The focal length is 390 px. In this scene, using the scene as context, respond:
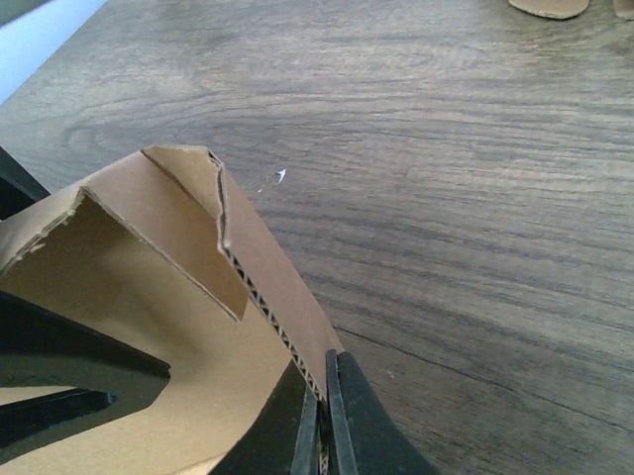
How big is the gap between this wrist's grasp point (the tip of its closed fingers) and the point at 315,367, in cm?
2.2

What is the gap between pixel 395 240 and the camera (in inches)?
7.84

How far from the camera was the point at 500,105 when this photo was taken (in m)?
0.22

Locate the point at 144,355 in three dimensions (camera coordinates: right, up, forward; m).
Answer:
(-0.048, -0.033, 0.107)

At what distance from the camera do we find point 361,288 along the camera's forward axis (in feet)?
0.63

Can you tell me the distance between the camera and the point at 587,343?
14.7cm

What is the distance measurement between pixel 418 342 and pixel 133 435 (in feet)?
0.39

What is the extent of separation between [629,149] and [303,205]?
166 millimetres

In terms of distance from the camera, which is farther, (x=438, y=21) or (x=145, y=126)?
(x=145, y=126)

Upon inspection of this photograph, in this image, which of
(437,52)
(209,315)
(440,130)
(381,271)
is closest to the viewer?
(209,315)

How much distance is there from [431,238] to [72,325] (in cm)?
15.6

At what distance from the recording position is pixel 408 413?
6.13 inches

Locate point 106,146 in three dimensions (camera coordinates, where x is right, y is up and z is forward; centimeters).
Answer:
(-19.5, 8.5, 35.8)

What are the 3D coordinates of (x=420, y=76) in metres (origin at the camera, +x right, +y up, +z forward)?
(0.071, 0.109, 0.259)

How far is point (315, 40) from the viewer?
0.33 m

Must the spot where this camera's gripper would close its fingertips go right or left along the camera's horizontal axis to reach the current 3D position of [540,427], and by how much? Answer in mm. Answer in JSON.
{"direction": "right", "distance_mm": 80}

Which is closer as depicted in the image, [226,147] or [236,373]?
[236,373]

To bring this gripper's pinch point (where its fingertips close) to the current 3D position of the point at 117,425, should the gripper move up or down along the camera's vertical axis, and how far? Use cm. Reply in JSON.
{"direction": "down", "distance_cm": 3.3}

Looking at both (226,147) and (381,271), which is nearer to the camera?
(381,271)

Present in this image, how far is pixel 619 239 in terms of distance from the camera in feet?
0.53

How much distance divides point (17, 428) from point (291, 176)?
189 mm

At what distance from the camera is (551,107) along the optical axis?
0.21 m

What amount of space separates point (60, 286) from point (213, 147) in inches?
8.51

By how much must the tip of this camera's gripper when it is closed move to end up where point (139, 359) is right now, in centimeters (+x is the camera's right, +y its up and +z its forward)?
(-4.9, 0.1, 0.9)

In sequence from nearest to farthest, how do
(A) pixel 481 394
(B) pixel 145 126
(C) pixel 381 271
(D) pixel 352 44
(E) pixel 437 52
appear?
(A) pixel 481 394
(C) pixel 381 271
(E) pixel 437 52
(D) pixel 352 44
(B) pixel 145 126

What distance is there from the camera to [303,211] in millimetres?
232

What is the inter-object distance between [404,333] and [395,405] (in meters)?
0.03
